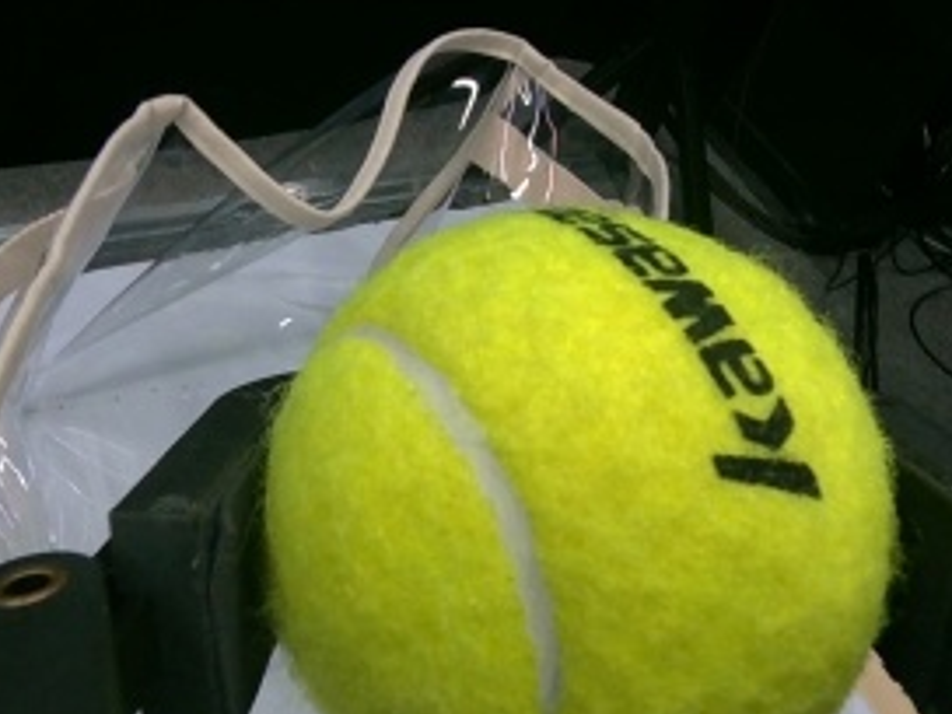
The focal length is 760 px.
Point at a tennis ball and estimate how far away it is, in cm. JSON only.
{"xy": [579, 523], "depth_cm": 5.7}
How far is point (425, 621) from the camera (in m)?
0.06
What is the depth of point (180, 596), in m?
0.07
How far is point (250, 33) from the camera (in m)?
1.20
